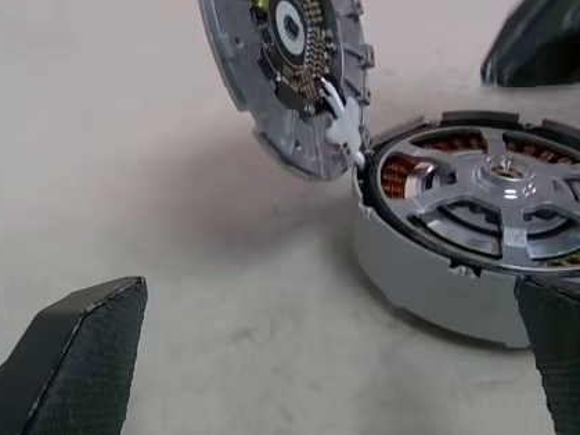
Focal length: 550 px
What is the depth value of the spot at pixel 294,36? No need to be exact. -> From the lens, the spot at pixel 294,36 is about 166 millimetres away.
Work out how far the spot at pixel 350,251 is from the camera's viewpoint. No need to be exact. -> The camera sees the spot at pixel 350,251 at a depth of 187 millimetres.
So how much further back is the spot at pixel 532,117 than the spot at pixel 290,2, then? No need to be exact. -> Taking the spot at pixel 290,2 as the reference, the spot at pixel 532,117 is farther away by 90 millimetres.
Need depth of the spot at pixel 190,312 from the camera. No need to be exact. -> Looking through the camera, the spot at pixel 190,312 is about 165 millimetres away.
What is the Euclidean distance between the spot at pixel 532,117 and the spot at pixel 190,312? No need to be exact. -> From the spot at pixel 532,117 to the spot at pixel 190,312 it is 183 millimetres.
